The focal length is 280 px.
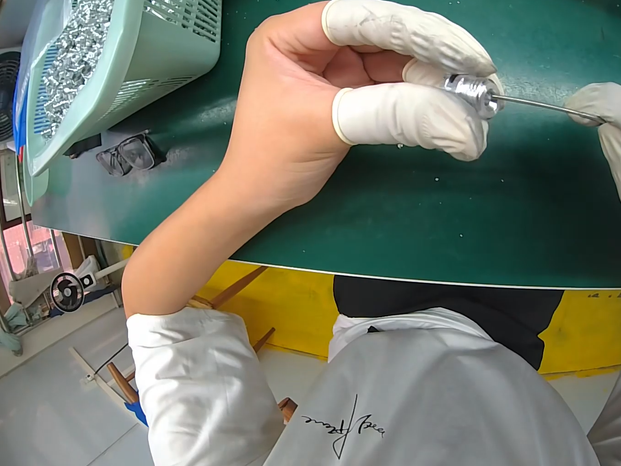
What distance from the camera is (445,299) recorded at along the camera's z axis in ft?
1.315

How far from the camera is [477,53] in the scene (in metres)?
0.054

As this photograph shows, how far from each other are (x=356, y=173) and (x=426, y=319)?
32.8 centimetres

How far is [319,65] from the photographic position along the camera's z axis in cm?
10.4

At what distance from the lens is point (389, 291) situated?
42.7cm

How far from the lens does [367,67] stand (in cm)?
10.8

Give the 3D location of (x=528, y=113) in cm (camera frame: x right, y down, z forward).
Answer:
(12.8, -7.2, 11.7)

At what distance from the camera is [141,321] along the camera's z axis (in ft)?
0.810

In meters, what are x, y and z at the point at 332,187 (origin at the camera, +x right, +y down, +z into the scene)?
(0.015, -0.030, 0.185)

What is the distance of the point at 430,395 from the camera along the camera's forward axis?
0.830ft

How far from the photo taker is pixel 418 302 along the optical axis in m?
0.417

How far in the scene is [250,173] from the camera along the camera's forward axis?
0.389 ft

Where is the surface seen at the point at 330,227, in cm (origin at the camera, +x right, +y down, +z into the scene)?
(1.4, -0.4, 19.3)
